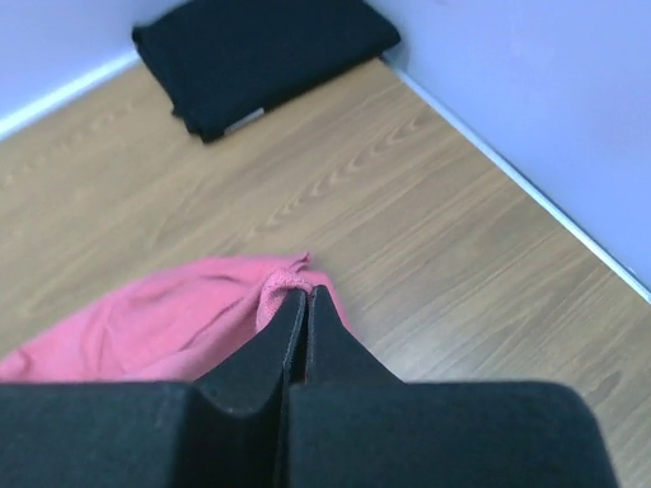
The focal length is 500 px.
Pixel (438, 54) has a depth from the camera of 53.1 centimetres.
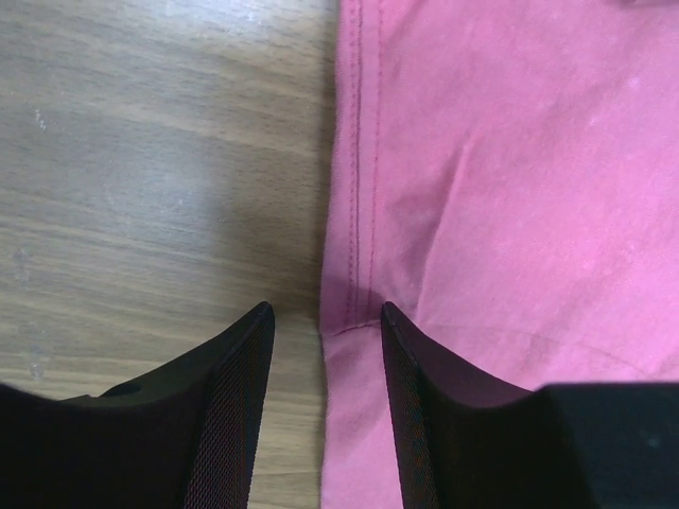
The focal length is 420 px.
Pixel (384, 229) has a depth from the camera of 14.4 centimetres.
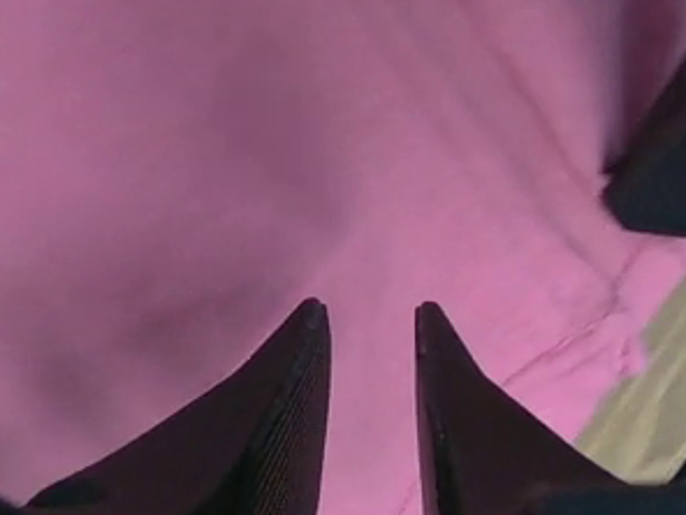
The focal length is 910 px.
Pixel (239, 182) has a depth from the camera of 16.4 centimetres.
